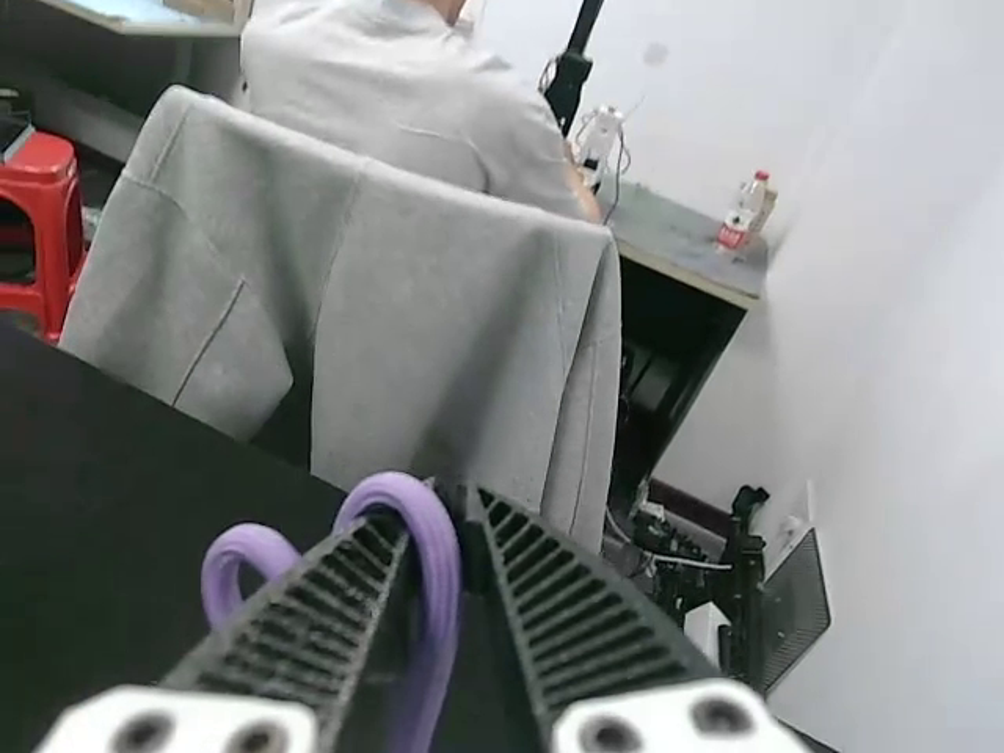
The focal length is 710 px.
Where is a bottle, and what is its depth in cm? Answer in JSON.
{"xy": [747, 215], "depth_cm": 178.3}
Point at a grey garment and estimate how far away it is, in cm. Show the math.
Position in the image: (267, 259)
Edges: (97, 232), (615, 405)
Span in the image = sqrt((615 - 97)^2 + (405 - 232)^2) = 546 px
True span: about 56.5 cm
Depth = focal length * true span / span in the image = 710 * 56.5 / 546 = 73.5 cm
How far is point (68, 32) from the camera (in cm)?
220.3
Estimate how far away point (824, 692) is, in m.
1.096
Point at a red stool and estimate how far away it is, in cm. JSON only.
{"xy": [40, 181], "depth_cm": 152.1}
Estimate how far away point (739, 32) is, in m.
1.740
